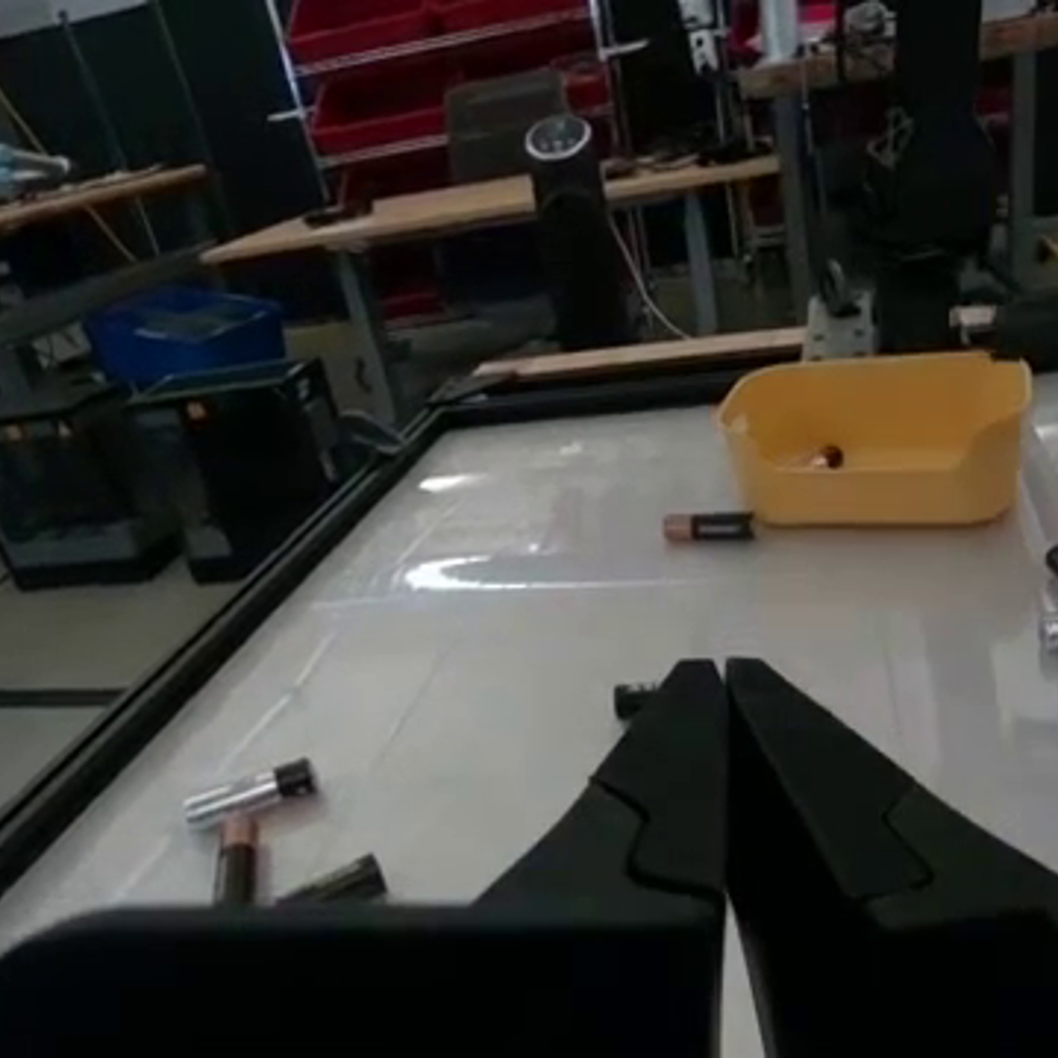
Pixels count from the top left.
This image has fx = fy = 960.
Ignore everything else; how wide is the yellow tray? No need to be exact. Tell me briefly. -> Approximately 144 mm.
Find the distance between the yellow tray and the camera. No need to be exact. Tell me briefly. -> Roughly 540 mm.
